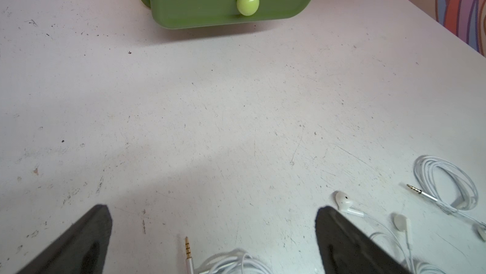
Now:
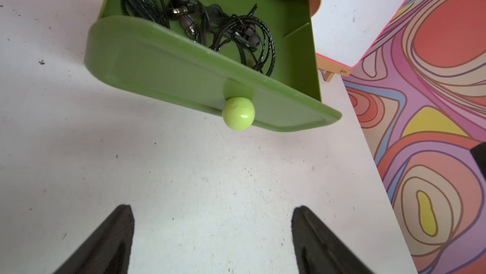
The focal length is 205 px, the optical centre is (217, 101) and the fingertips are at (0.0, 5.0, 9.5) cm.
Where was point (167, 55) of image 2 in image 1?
out of view
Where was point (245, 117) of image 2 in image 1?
[251, 1]
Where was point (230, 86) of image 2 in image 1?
out of view
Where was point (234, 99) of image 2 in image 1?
out of view
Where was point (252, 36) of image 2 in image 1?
out of view
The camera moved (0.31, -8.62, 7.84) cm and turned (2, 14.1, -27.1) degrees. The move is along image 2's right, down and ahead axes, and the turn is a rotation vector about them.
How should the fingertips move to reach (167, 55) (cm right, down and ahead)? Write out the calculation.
Match in image 1: out of view, so can't triangulate
Estimated depth ≈ 9.9 cm
Right of the camera = (x - centre x) · depth / focal length = (167 - 217) · 9.9 / 205 = -2.4 cm
Down from the camera = (y - centre y) · depth / focal length = (55 - 101) · 9.9 / 205 = -2.2 cm
Offset = (right, down, depth) - fingertips = (-2.4, -2.2, 9.9) - (0.0, 5.0, 9.5) = (-2.4, -7.2, 0.4) cm
Would closing now pinch that exact spot? no
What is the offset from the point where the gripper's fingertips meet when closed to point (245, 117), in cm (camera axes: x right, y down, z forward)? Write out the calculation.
Match in image 1: (251, 1)
Lens distortion: small, but non-square pixels can throw off triangulation
Estimated depth ≈ 14.2 cm
Right of the camera = (x - centre x) · depth / focal length = (245 - 217) · 14.2 / 205 = 1.9 cm
Down from the camera = (y - centre y) · depth / focal length = (117 - 101) · 14.2 / 205 = 1.1 cm
Offset = (right, down, depth) - fingertips = (1.9, 1.1, 14.2) - (0.0, 5.0, 9.5) = (1.9, -3.9, 4.7) cm
Would closing now pinch that exact spot? no
